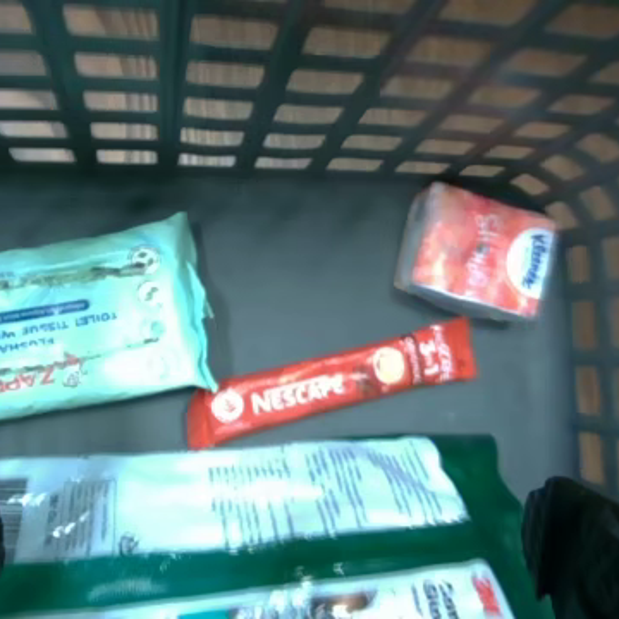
[request] Which is nearer the left edge of the frame, the red packet located at [260, 401] or the wipes packet located at [61, 325]?
1) the red packet
2) the wipes packet
[reply] 2
[request] Turn the picture upside down. Is the wipes packet located at [61, 325] now to the left or right of the red packet located at [260, 401]?
1) left
2) right
[reply] 2
